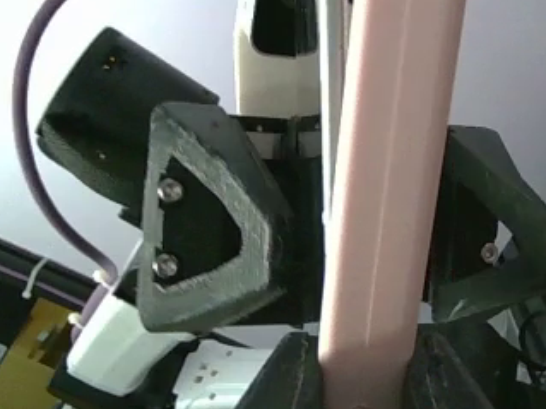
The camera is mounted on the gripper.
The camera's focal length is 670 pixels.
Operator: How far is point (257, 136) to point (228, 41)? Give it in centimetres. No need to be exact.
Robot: The distance is about 47 centimetres.
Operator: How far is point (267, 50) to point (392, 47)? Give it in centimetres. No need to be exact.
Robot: The distance is about 16 centimetres.
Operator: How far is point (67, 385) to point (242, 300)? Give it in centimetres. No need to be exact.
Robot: The distance is about 43 centimetres.
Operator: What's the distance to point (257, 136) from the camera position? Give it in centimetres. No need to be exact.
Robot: 22 centimetres, roughly.
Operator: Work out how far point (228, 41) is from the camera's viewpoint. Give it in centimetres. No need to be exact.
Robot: Approximately 67 centimetres.
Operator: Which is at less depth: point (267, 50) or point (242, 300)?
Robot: Point (242, 300) is the nearer one.
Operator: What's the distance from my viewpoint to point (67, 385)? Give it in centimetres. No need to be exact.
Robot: Looks like 54 centimetres.
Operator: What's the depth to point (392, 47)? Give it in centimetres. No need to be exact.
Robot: The depth is 6 centimetres.
